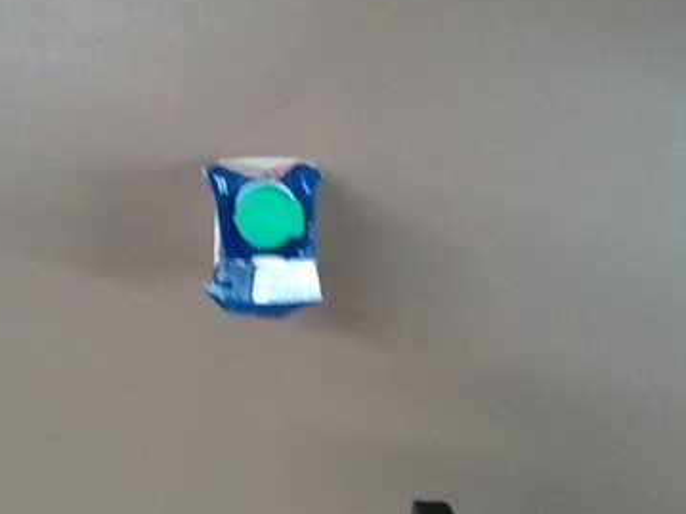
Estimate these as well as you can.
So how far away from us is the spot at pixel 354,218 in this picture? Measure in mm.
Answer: 577 millimeters
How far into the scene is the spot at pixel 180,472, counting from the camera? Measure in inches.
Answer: 23.4 inches
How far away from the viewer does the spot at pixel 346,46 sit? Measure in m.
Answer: 0.559 meters
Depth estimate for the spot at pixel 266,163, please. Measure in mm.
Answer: 564 millimeters
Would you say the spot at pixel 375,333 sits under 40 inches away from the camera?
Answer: yes
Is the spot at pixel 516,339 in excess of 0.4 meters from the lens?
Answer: yes
